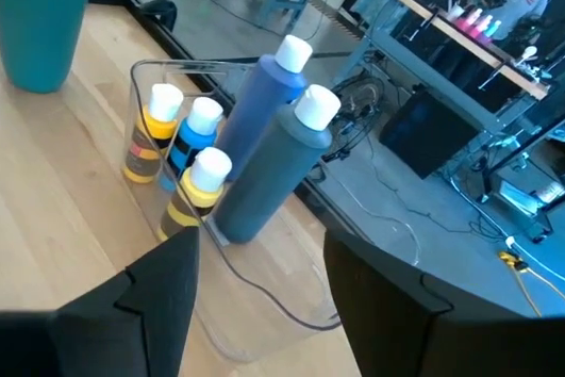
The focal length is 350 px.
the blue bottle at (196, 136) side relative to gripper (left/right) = left
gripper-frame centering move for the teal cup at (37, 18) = left 0.18 m, up 0.08 m
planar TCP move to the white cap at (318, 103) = right 0.05 m, up 0.02 m
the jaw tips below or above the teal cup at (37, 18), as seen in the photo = below
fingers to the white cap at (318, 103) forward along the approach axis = 0.15 m
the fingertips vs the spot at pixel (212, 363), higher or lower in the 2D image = higher
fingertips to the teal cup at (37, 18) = 0.31 m
